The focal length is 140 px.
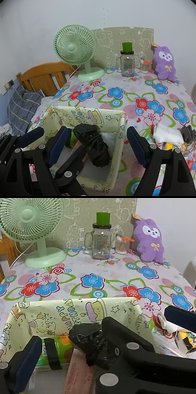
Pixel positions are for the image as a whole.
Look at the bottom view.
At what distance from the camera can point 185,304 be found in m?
0.366

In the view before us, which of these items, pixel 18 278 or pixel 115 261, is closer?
pixel 18 278

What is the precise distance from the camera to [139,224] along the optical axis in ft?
1.804

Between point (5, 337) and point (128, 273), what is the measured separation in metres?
0.420

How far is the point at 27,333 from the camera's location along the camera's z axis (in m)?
0.204

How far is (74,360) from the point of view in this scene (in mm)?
190

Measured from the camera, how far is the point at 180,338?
0.250 m

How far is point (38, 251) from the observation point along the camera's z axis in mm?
493

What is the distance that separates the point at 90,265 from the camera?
498 millimetres

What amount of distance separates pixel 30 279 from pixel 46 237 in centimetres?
15.2

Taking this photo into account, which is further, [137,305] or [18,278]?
[18,278]

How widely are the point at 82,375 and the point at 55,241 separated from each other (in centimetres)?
59.2

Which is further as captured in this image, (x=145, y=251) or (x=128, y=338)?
(x=145, y=251)

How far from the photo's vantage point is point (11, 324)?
164mm

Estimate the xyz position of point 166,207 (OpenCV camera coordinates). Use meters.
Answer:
(0.365, -0.455, 0.541)

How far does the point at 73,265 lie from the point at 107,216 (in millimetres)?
228

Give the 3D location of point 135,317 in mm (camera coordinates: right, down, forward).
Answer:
(57, 31, 198)
